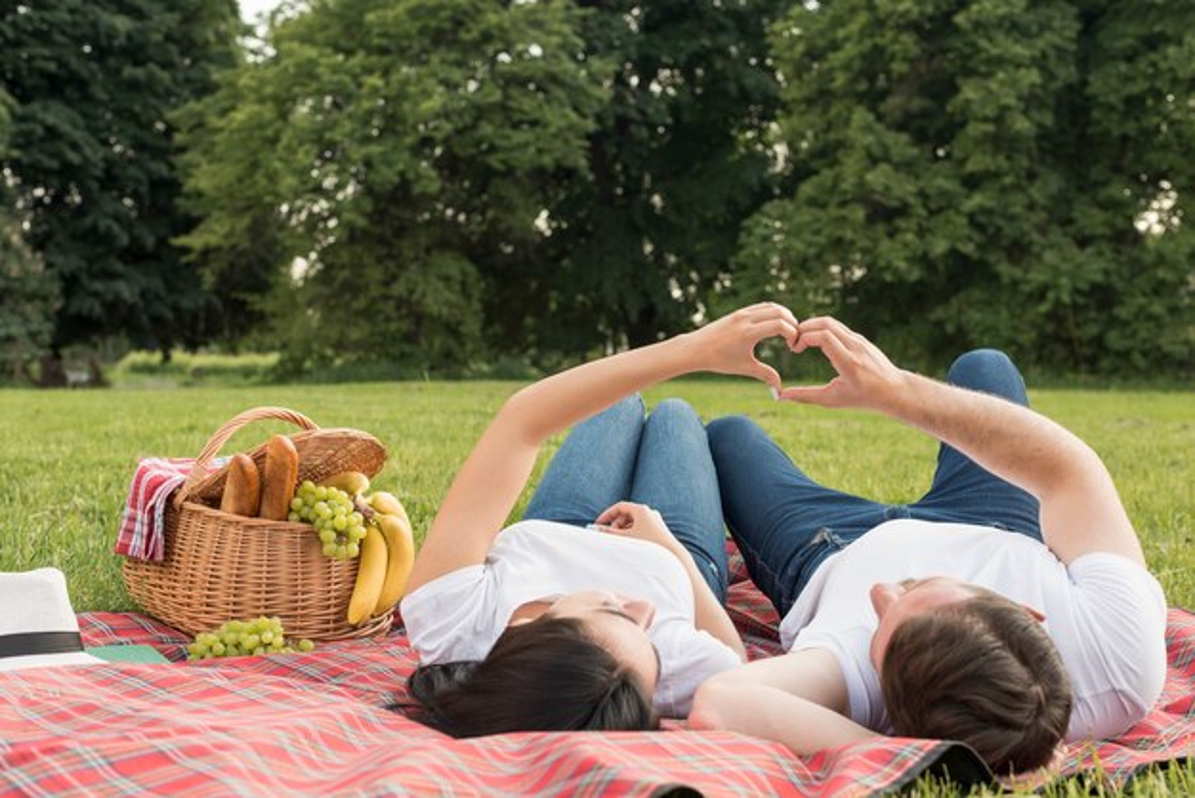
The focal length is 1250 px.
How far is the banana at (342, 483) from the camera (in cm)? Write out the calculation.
Endpoints: (320, 484), (370, 482)
Real size ~ 15.3 cm
Size in the image = sqrt((370 - 320)**2 + (484 - 482)**2) = 50 px
Depth = focal length * real size / size in the image = 1250 * 15.3 / 50 = 382.5 cm
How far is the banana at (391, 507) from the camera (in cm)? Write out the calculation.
Endpoints: (367, 503), (409, 517)
Real size ~ 13.6 cm
Size in the image = sqrt((409 - 367)**2 + (517 - 503)**2) = 44 px
Depth = focal length * real size / size in the image = 1250 * 13.6 / 44 = 386.4 cm
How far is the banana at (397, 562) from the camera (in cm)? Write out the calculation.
Endpoints: (380, 511), (380, 614)
Real size ~ 30.9 cm
Size in the image = 614 - 511 = 103 px
Depth = focal length * real size / size in the image = 1250 * 30.9 / 103 = 375.0 cm
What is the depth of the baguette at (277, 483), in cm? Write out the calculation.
Endpoints: (283, 435), (278, 520)
Real size ~ 24.6 cm
Size in the image = sqrt((283 - 278)**2 + (520 - 435)**2) = 85 px
Depth = focal length * real size / size in the image = 1250 * 24.6 / 85 = 361.8 cm
